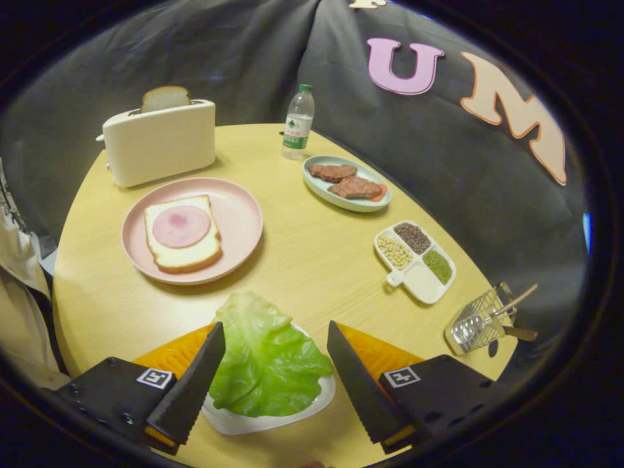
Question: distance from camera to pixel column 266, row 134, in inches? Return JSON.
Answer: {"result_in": 24.2}

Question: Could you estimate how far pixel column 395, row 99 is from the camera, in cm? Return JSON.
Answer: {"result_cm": 47.8}

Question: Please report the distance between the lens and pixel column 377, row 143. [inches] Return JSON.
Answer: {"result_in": 24.4}

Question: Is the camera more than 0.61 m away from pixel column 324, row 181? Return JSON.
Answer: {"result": false}

